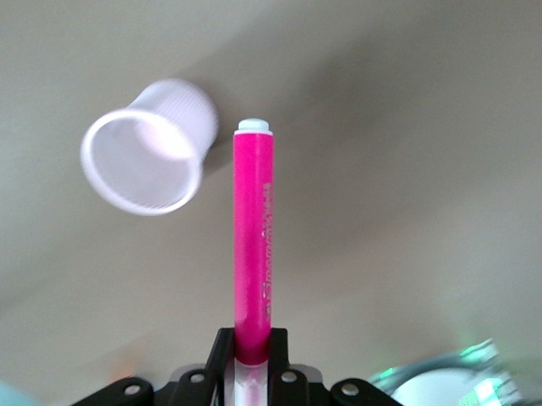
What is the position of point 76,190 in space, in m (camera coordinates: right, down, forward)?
(-0.220, -0.014, 0.410)

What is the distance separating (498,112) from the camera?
13.47 inches

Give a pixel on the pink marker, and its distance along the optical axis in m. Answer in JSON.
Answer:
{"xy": [253, 237], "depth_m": 0.134}

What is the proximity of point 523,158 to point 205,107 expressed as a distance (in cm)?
32.3

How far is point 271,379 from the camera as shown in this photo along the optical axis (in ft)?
0.388

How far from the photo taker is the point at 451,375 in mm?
561

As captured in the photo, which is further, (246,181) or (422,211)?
(422,211)

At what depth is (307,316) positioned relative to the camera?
514mm

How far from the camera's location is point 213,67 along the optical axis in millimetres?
330

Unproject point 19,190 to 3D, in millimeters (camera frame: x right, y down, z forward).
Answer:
(-287, -14, 412)

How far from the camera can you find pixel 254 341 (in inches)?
5.65

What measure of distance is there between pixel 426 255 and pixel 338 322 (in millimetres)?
161

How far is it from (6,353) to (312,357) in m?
0.505

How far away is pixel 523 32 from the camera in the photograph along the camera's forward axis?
304 mm

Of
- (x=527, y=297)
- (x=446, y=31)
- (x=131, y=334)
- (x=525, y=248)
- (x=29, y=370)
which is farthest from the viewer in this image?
(x=29, y=370)

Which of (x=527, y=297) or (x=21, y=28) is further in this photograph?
(x=527, y=297)

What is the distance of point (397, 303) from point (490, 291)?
12.1 cm

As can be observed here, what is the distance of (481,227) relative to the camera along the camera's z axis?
0.416 meters
